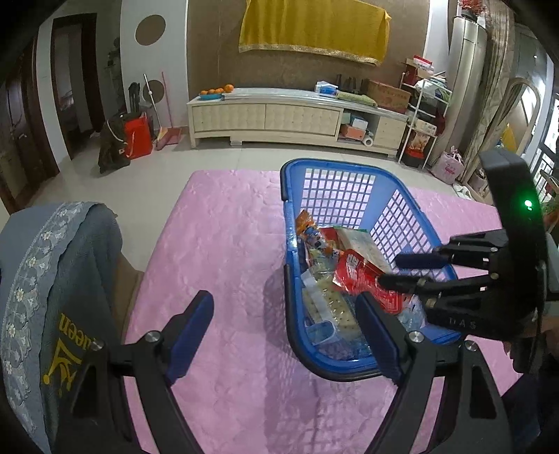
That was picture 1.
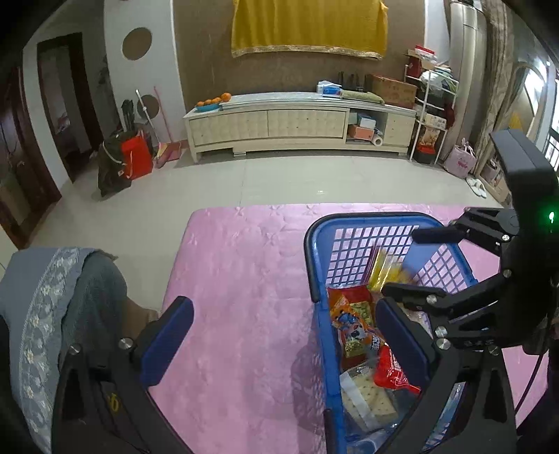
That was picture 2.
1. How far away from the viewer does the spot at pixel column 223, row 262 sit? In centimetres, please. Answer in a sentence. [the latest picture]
It's about 32.5 centimetres away.
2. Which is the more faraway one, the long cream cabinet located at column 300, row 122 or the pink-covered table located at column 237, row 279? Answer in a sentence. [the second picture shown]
The long cream cabinet is further away.
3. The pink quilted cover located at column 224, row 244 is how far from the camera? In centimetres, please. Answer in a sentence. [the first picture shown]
It's 32.9 centimetres away.
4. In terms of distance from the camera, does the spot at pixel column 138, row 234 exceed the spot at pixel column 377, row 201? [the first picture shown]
Yes.
